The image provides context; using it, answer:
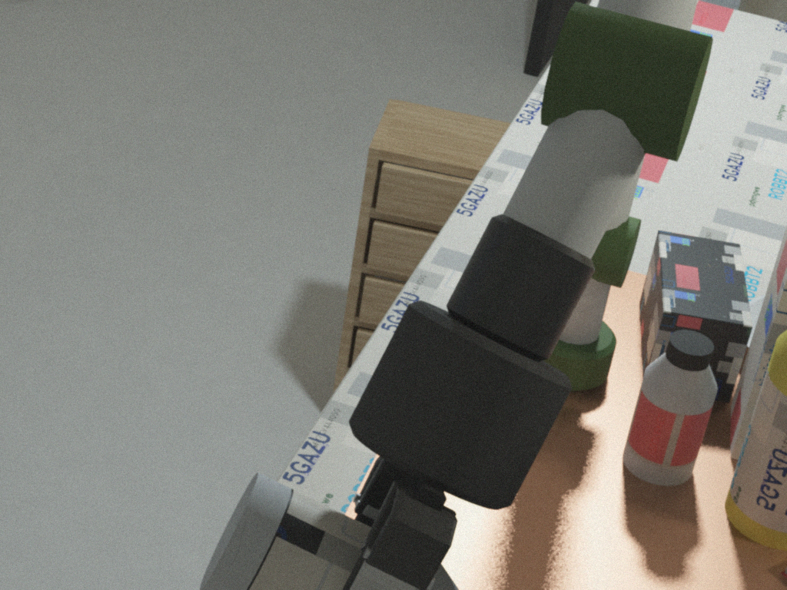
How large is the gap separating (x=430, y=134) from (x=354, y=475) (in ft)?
4.274

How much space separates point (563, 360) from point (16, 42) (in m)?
2.568

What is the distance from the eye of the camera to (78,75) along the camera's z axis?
3.434 metres

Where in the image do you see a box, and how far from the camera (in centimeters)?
(697,302), 121.7 centimeters

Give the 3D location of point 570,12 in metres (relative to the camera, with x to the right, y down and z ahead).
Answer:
(0.070, -0.111, 0.653)

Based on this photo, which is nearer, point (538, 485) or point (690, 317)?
point (538, 485)

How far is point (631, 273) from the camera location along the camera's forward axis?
1.378 m

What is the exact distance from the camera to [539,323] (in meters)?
0.651

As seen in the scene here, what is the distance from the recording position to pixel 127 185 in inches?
121.31

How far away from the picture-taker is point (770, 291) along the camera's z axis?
1158mm

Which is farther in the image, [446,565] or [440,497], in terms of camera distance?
[446,565]

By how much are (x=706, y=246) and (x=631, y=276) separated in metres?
0.099

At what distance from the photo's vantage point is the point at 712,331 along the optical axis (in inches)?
47.44

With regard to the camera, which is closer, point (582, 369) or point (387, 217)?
point (582, 369)

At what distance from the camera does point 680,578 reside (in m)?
1.061

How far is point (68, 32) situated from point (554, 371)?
3103mm

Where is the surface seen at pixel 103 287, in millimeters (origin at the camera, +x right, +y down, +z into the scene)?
(-488, -12, 2783)

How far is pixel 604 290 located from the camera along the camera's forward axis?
1.192 m
